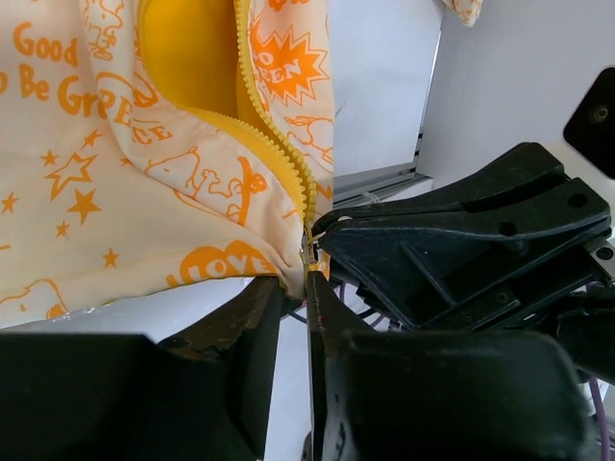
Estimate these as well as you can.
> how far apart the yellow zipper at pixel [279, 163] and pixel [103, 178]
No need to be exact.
8 centimetres.
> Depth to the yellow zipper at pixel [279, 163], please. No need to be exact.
16 centimetres.
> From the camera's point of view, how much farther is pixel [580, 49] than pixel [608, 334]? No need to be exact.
30 centimetres.
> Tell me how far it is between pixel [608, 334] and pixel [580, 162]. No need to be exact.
9 centimetres.
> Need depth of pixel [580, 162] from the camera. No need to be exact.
18 centimetres.
